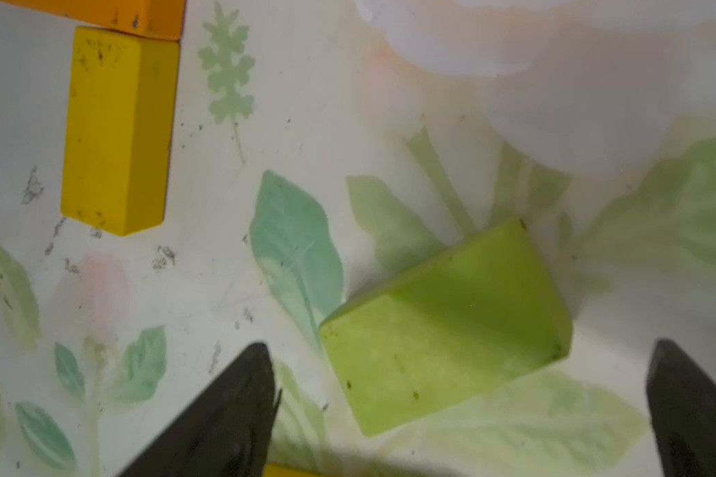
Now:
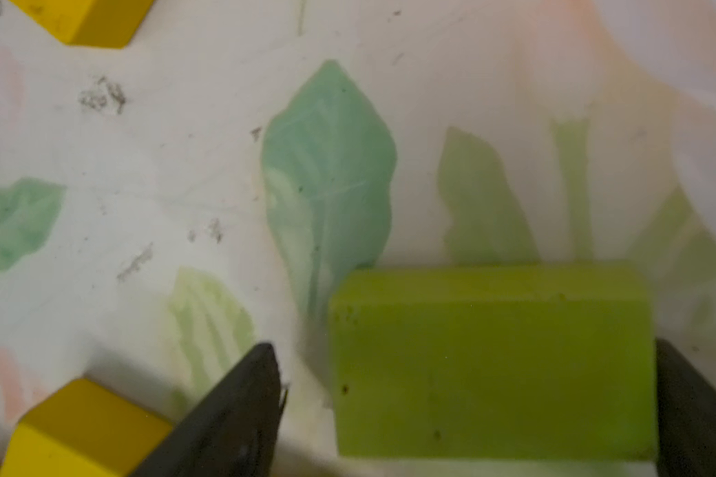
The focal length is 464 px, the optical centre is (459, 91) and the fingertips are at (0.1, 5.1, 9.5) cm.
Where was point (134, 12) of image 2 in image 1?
[157, 198]
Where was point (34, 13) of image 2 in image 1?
[101, 226]
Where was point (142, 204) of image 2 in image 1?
[204, 317]
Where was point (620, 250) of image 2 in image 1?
[487, 207]
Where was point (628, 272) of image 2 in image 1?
[499, 220]
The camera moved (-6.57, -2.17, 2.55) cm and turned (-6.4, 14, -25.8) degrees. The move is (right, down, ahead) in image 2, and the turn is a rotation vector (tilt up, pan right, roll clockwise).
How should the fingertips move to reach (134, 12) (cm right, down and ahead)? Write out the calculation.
In image 1: (157, 198)
Lens distortion: small
Without the rotation = (157, 198) rotated by (6.4, -14, 25.8) degrees = (-45, -38)
Disparity in x = -45 - 134 = -179 px
Pixels from centre = -45 - 459 = -504 px
Depth = (focal length × move right - pixels from centre × move ahead) / disparity = (464 × (-6.57) - (-504) × 2.55) / (-179) = (-3048.48 - (-1285.2)) / (-179) = -1763.28 / (-179) = 9.9 cm
Right of the camera = (x - centre x) × depth / focal length = (134 - 459) × 9.9 / 464 = -6.9 cm
Down from the camera = (y - centre y) × depth / focal length = (12 - 91) × 9.9 / 464 = -1.7 cm
From the fingertips = (right, down, depth) - fingertips = (-6.9, -1.7, 9.9) - (0.1, 5.1, 9.5) = (-7.0, -6.8, 0.4) cm
Would the fingertips close on that exact spot? no
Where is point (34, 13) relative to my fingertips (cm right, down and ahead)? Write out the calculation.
In image 1: (101, 226)
Lens distortion: small
Without the rotation = (101, 226) rotated by (6.4, -14, 25.8) degrees = (-141, -41)
Disparity in x = -141 - 34 = -175 px
Pixels from centre = -141 - 459 = -600 px
Depth = (focal length × move right - pixels from centre × move ahead) / disparity = (464 × (-6.57) - (-600) × 2.55) / (-175) = (-3048.48 - (-1530)) / (-175) = -1518.48 / (-175) = 8.7 cm
Right of the camera = (x - centre x) × depth / focal length = (34 - 459) × 8.7 / 464 = -8.0 cm
Down from the camera = (y - centre y) × depth / focal length = (13 - 91) × 8.7 / 464 = -1.5 cm
From the fingertips = (right, down, depth) - fingertips = (-8.0, -1.5, 8.7) - (0.1, 5.1, 9.5) = (-8.1, -6.6, -0.8) cm
Would the fingertips close on that exact spot? no
